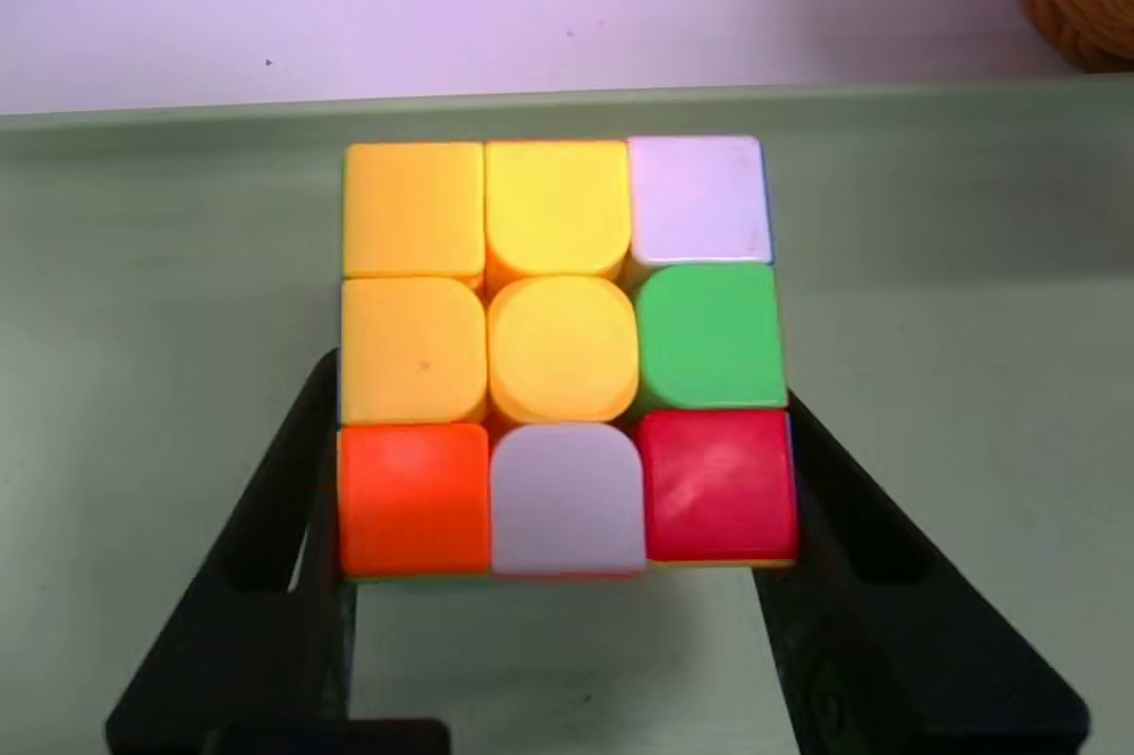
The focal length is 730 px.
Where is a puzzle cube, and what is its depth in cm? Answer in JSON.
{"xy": [716, 452], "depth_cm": 9.7}
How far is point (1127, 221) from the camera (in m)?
0.161
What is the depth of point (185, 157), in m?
0.152
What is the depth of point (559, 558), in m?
0.093
